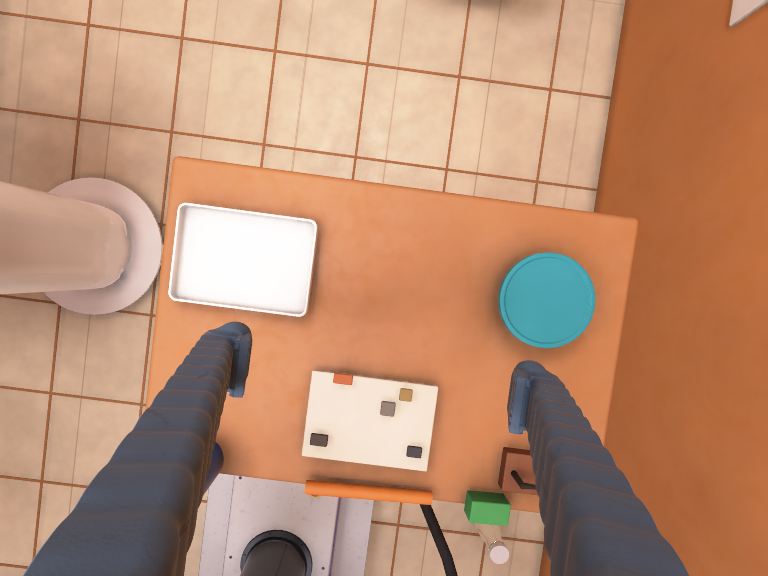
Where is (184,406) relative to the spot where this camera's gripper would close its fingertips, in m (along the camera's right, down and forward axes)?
(-0.068, -0.021, -0.157)

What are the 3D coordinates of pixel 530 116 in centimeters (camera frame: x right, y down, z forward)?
(47.8, -56.0, 128.4)

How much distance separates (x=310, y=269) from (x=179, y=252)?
16.6 cm

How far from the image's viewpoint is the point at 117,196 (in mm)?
1256

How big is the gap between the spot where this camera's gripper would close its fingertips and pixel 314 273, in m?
0.23

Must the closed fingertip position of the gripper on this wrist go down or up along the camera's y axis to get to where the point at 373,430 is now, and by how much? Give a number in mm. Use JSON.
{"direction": "down", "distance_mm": 116}

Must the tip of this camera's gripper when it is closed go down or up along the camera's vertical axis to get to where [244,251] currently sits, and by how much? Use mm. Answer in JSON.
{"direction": "up", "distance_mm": 109}

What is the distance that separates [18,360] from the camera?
129.8 centimetres

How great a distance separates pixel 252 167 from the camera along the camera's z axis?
495 mm

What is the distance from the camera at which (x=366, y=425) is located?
1.619 feet

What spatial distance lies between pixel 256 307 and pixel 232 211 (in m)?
0.12

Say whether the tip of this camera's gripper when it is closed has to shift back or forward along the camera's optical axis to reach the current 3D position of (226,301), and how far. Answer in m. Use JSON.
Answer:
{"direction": "forward", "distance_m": 0.198}

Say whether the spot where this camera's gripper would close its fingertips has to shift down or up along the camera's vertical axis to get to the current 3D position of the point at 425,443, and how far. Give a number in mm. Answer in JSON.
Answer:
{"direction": "down", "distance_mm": 132}

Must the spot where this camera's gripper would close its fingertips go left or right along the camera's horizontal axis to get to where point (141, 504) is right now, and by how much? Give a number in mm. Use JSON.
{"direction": "left", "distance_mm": 49}

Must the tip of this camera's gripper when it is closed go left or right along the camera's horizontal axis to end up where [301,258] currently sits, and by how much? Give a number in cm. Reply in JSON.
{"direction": "left", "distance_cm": 10.1}

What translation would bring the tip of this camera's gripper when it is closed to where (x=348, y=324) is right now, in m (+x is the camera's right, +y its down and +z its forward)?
(-0.042, -0.017, 0.205)

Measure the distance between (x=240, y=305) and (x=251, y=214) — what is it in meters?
0.11

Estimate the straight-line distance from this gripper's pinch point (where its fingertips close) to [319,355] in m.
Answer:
0.22

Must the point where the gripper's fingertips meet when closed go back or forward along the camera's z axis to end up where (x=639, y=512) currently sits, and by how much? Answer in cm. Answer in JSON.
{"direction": "back", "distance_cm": 19.0}

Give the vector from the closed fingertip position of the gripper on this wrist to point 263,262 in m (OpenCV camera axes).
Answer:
(-0.149, -0.095, 0.198)
